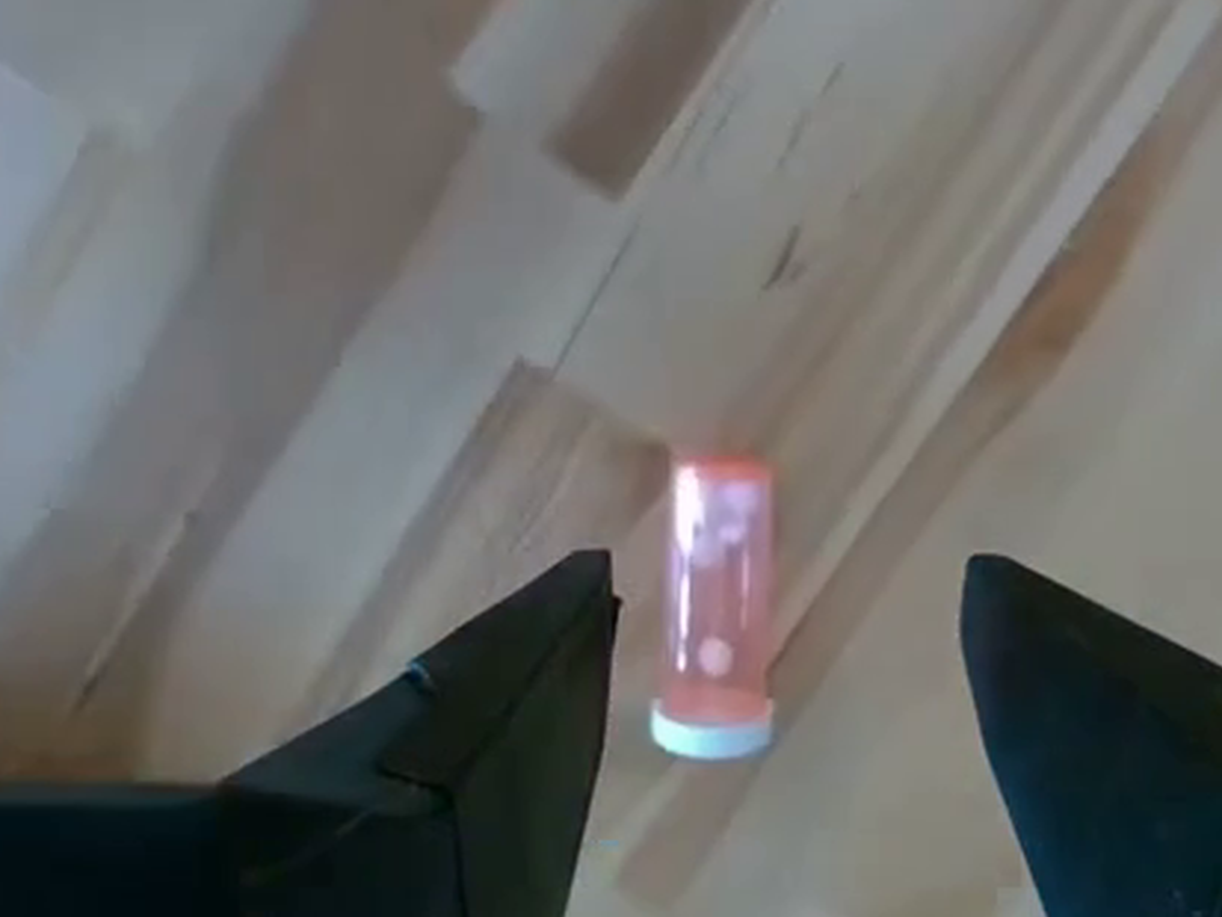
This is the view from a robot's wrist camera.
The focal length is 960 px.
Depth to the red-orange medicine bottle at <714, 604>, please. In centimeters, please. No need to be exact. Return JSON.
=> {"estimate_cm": 22}
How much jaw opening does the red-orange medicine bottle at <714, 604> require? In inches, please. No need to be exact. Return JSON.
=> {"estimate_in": 1}
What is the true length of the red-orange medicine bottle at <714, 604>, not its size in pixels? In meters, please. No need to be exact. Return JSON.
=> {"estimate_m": 0.07}
